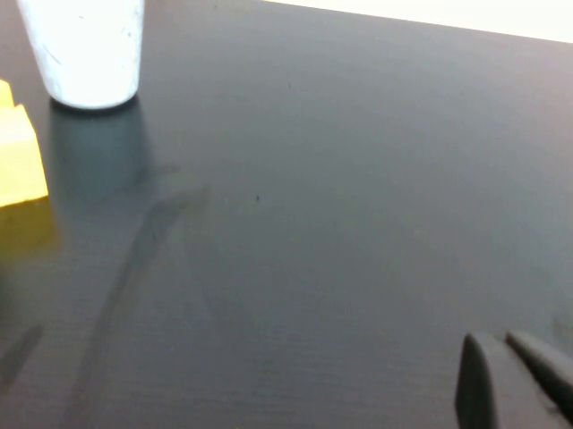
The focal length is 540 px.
(1) Find the distance between the point at (85, 49) and the camera. I need it in centimeters.
Solution: I'd estimate 33 cm.
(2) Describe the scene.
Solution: A dark, slightly reflective tabletop fills most of the view, with a bright area beyond its far edge. A pale, tapered cup-like object stands at the upper left, with part of a yellow object near it at the left edge. Dark gripper fingers show at the lower right.
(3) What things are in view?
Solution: A pale cup-like object, part of a yellow object, a dark tabletop and dark gripper fingers.
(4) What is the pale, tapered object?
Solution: It looks like a cup, cut off by the top of the photo.
